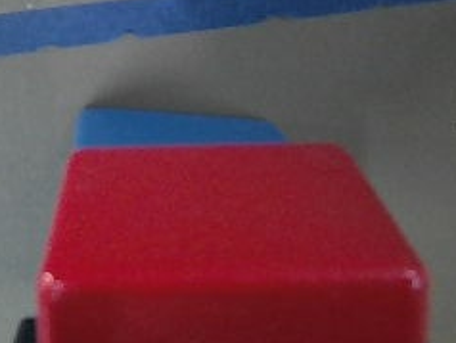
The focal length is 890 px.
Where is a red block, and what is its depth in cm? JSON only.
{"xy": [228, 320], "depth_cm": 11.8}
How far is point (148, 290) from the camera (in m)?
0.117
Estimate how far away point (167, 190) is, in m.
0.141
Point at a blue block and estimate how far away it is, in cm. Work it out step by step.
Position in the image: (175, 127)
Opposite edges: (75, 128), (274, 128)
Apparent span = 274 − 75 = 199 px
Real span ≈ 4.8 cm
Depth = focal length × real span ÷ apparent span = 890 × 4.8 ÷ 199 = 21.5 cm
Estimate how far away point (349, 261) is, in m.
0.120
